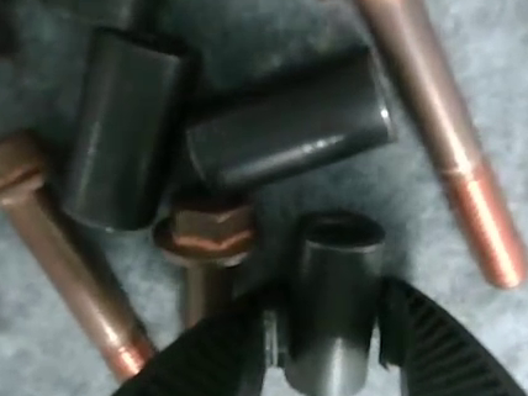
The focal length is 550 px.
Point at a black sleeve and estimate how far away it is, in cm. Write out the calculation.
Position in the image: (336, 259)
Edge pixels: (284, 297), (377, 312)
Size in the image = sqrt((377 - 284)**2 + (312 - 297)**2) = 94 px
True size ~ 2.1 cm
Depth = focal length * true size / size in the image = 550 * 2.1 / 94 = 12.3 cm
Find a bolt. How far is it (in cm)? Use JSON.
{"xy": [426, 130], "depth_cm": 11.5}
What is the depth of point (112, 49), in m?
0.100
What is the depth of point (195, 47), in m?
0.112
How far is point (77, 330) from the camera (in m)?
0.143
